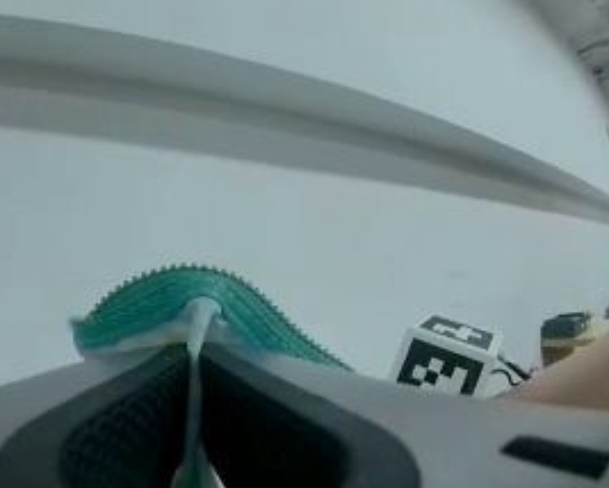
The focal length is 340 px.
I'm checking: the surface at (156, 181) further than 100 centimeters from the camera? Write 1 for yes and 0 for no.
0
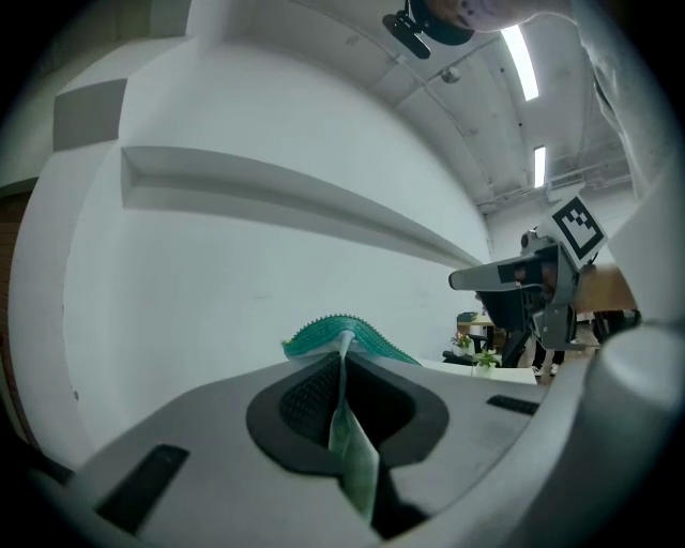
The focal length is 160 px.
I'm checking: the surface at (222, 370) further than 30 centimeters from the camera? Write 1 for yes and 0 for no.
1
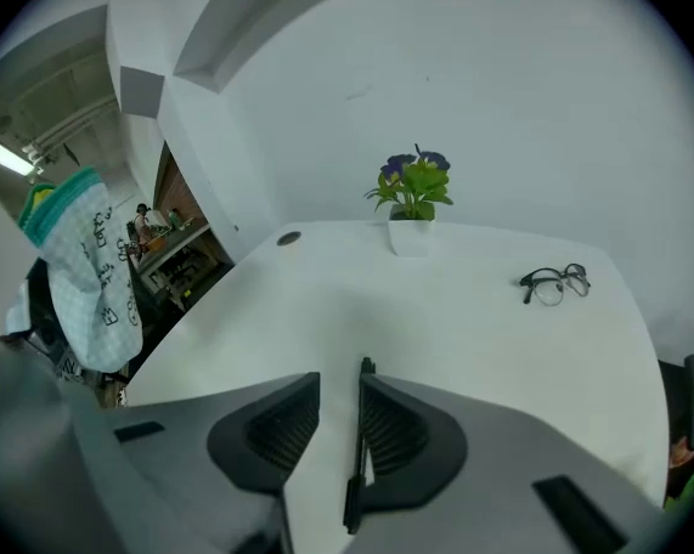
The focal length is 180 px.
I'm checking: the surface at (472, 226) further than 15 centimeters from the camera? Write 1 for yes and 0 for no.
1
